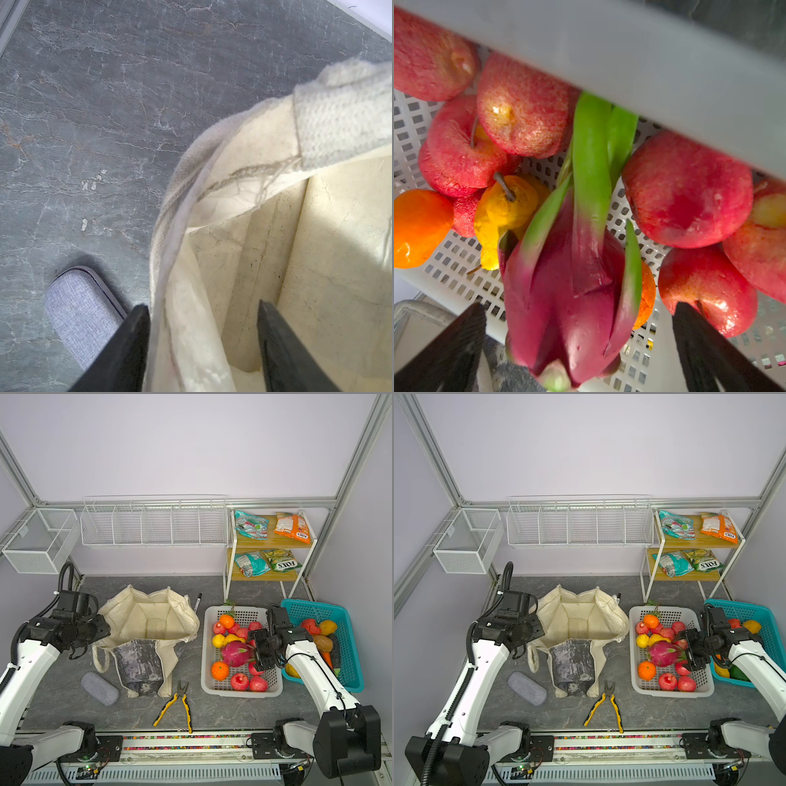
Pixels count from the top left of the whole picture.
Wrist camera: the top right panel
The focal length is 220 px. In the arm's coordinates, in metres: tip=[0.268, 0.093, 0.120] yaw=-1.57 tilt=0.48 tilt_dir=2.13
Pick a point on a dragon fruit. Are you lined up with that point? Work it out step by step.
Dragon fruit: at (568, 305)
Going straight down, the gripper lands at: (590, 278)
Gap right in the image ≈ -0.006 m
Gap up in the image ≈ -0.008 m
Image right, in the arm's axes = (cos(yaw), sin(yaw)) = (cos(-1.57), sin(-1.57)) = (0.001, -1.000)
Image up, in the arm's axes = (-sin(yaw), cos(yaw)) = (1.000, 0.001)
Move = gap right × image right + gap up × image up = -0.006 × (0.001, -1.000) + (-0.008) × (1.000, 0.001) = (-0.008, 0.006) m
New position = tip + move = (0.268, 0.093) + (-0.008, 0.006) = (0.260, 0.099) m
Distance to move = √((-0.008)² + 0.006²) = 0.010 m
Lined up (within 0.02 m)? 0.010 < 0.02, so yes
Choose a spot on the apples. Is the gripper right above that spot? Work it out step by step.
Apples: at (686, 189)
Going straight down, the gripper lands at: (590, 278)
Gap right in the image ≈ 0.030 m
Gap up in the image ≈ 0.039 m
Image right, in the arm's axes = (cos(yaw), sin(yaw)) = (cos(-1.57), sin(-1.57)) = (0.001, -1.000)
Image up, in the arm's axes = (-sin(yaw), cos(yaw)) = (1.000, 0.001)
Move = gap right × image right + gap up × image up = 0.030 × (0.001, -1.000) + 0.039 × (1.000, 0.001) = (0.039, -0.030) m
New position = tip + move = (0.268, 0.093) + (0.039, -0.030) = (0.307, 0.063) m
Distance to move = √(0.039² + (-0.030)²) = 0.049 m
Lined up (within 0.02 m)? 0.049 ≥ 0.02, so no
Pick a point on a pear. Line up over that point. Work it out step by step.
Pear: at (503, 206)
Going straight down, the gripper lands at: (590, 278)
Gap right in the image ≈ -0.065 m
Gap up in the image ≈ 0.002 m
Image right, in the arm's axes = (cos(yaw), sin(yaw)) = (cos(-1.57), sin(-1.57)) = (0.001, -1.000)
Image up, in the arm's axes = (-sin(yaw), cos(yaw)) = (1.000, 0.001)
Move = gap right × image right + gap up × image up = -0.065 × (0.001, -1.000) + 0.002 × (1.000, 0.001) = (0.002, 0.065) m
New position = tip + move = (0.268, 0.093) + (0.002, 0.065) = (0.270, 0.158) m
Distance to move = √(0.002² + 0.065²) = 0.065 m
Lined up already (within 0.02 m)? 0.065 ≥ 0.02, so no
